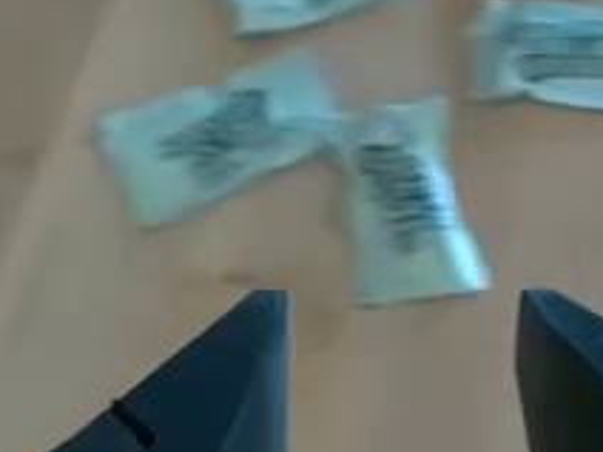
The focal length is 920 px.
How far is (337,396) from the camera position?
0.23 meters

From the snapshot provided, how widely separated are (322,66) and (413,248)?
6.0 centimetres

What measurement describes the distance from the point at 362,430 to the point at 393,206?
2.29 inches

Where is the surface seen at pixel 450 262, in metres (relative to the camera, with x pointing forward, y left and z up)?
(0.241, -0.039, -0.009)

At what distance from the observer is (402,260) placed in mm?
240

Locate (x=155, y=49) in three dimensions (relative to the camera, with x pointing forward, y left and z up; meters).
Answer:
(0.264, 0.041, 0.050)

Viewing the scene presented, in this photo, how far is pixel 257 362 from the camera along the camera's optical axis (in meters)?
0.08

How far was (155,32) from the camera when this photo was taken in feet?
0.87

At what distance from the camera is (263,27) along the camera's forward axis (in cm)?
26.5

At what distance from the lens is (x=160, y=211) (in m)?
0.24

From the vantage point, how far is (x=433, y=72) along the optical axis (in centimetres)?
26.4

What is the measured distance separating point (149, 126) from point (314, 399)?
8.6 centimetres

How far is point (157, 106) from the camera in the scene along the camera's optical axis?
0.841 feet

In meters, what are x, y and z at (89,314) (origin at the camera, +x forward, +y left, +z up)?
(0.235, 0.053, -0.022)

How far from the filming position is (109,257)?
24.1 cm

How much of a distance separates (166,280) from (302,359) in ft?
0.13

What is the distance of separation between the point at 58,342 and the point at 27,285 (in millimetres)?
17

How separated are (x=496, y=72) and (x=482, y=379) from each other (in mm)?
88
